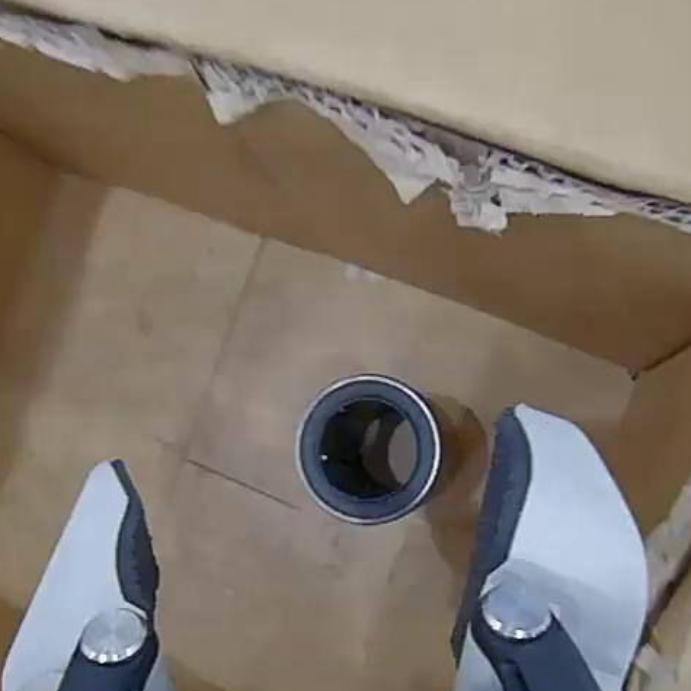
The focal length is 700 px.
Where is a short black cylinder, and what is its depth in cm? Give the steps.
Location: (341, 428)
Opposite edges: (369, 376), (369, 522)
Span in the image = 522 - 376 = 146 px
Actual span ~ 5.0 cm
Depth = focal length * actual span / span in the image = 700 * 5.0 / 146 = 24.0 cm
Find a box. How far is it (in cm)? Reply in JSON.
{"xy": [185, 66], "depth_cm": 16.6}
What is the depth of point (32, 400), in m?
0.336
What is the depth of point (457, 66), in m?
0.148
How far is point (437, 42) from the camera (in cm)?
15.0
